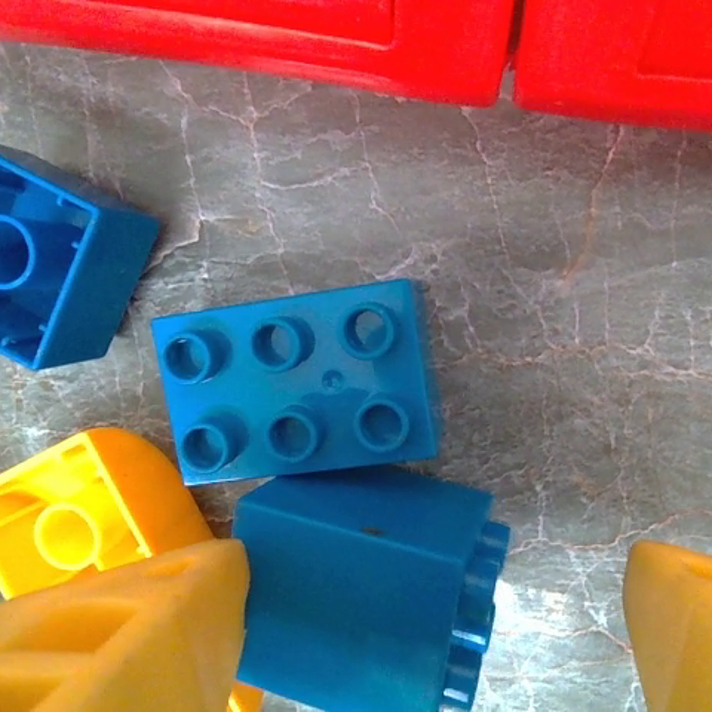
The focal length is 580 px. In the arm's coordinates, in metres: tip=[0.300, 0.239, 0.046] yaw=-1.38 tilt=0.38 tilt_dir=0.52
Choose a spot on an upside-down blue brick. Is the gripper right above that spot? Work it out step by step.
Upside-down blue brick: at (37, 267)
Spot straight below the gripper: (438, 569)
Offset right in the picture ≈ -0.072 m
Offset up in the picture ≈ 0.049 m
Picture right, in the arm's axes = (cos(yaw), sin(yaw)) = (cos(-1.38), sin(-1.38)) = (0.190, -0.982)
Picture up, in the arm's axes = (-sin(yaw), cos(yaw)) = (0.982, 0.190)
Move = offset right × picture right + offset up × picture up = -0.072 × (0.190, -0.982) + 0.049 × (0.982, 0.190) = (0.034, 0.080) m
Target = tip + move = (0.300, 0.239) + (0.034, 0.080) = (0.334, 0.319) m
Length of the move = √(0.034² + 0.080²) = 0.087 m
Lined up (within 0.02 m)? 0.087 ≥ 0.02, so no
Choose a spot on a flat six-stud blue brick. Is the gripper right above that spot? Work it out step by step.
Flat six-stud blue brick: at (298, 378)
Spot straight below the gripper: (438, 569)
Offset right in the picture ≈ -0.026 m
Offset up in the picture ≈ 0.029 m
Picture right, in the arm's axes = (cos(yaw), sin(yaw)) = (cos(-1.38), sin(-1.38)) = (0.190, -0.982)
Picture up, in the arm's axes = (-sin(yaw), cos(yaw)) = (0.982, 0.190)
Move = offset right × picture right + offset up × picture up = -0.026 × (0.190, -0.982) + 0.029 × (0.982, 0.190) = (0.024, 0.031) m
Target = tip + move = (0.300, 0.239) + (0.024, 0.031) = (0.324, 0.270) m
Length of the move = √(0.024² + 0.031²) = 0.039 m
Lined up (within 0.02 m)? 0.039 ≥ 0.02, so no
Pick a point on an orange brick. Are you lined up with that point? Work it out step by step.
Orange brick: at (60, 519)
Spot straight below the gripper: (438, 569)
Offset right in the picture ≈ -0.073 m
Offset up in the picture ≈ 0.002 m
Picture right, in the arm's axes = (cos(yaw), sin(yaw)) = (cos(-1.38), sin(-1.38)) = (0.190, -0.982)
Picture up, in the arm's axes = (-sin(yaw), cos(yaw)) = (0.982, 0.190)
Move = offset right × picture right + offset up × picture up = -0.073 × (0.190, -0.982) + 0.002 × (0.982, 0.190) = (-0.012, 0.072) m
Target = tip + move = (0.300, 0.239) + (-0.012, 0.072) = (0.288, 0.311) m
Length of the move = √((-0.012)² + 0.072²) = 0.073 m
Lined up (within 0.02 m)? 0.073 ≥ 0.02, so no
